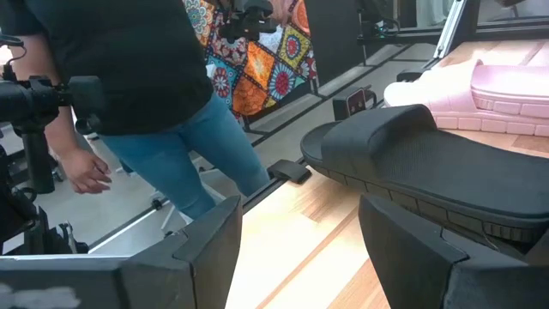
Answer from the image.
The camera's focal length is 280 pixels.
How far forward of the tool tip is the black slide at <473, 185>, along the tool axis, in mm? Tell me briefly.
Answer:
90 mm or so.
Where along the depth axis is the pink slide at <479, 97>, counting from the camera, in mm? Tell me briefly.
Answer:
Its depth is about 346 mm.
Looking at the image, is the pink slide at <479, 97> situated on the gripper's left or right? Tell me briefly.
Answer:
The pink slide at <479, 97>? right.
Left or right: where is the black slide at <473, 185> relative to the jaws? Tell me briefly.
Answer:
Pretty sure it's right.
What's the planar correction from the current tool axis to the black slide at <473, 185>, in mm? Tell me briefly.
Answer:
It's 138 mm right and 38 mm down.
